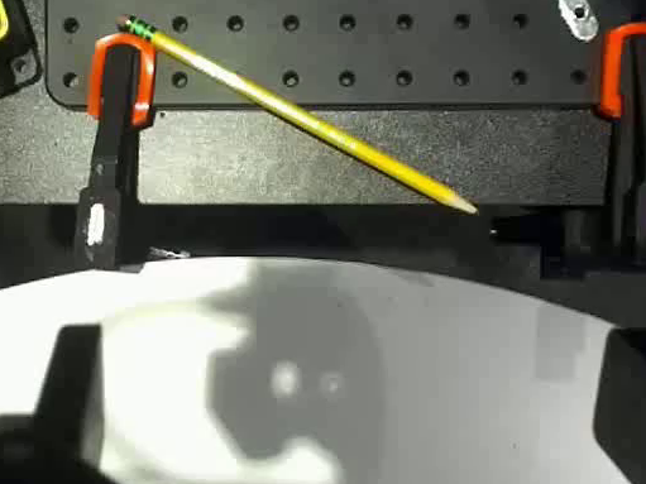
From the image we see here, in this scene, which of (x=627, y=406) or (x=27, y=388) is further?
(x=27, y=388)

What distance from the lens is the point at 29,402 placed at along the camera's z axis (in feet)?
1.535

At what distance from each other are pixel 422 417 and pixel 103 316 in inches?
6.68

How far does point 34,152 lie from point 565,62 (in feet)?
0.851

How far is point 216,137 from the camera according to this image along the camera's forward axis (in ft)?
1.486

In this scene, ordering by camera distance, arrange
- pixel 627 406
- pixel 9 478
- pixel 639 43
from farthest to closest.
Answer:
pixel 639 43 > pixel 627 406 > pixel 9 478

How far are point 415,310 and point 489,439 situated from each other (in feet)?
0.241

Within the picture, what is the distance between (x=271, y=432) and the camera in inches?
18.68

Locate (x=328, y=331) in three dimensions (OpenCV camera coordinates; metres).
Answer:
(0.001, 0.045, 0.476)

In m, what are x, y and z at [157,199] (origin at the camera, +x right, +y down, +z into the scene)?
(-0.082, -0.021, 0.452)

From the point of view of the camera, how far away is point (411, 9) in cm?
45.1

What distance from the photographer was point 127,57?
43.1 centimetres

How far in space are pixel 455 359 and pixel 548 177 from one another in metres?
0.100

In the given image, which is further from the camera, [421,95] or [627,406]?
[421,95]

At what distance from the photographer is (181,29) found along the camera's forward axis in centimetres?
45.0

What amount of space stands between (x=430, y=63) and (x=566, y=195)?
0.292 feet

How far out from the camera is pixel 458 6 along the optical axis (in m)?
0.452

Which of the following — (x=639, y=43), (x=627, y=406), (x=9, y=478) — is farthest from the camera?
(x=639, y=43)

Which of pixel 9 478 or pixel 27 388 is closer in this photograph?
pixel 9 478

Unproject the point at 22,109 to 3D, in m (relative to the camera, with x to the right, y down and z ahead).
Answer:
(-0.152, -0.067, 0.452)

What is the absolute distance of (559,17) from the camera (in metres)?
0.454

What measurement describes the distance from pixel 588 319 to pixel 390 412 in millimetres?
107

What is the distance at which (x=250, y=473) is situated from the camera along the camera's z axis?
1.556 feet
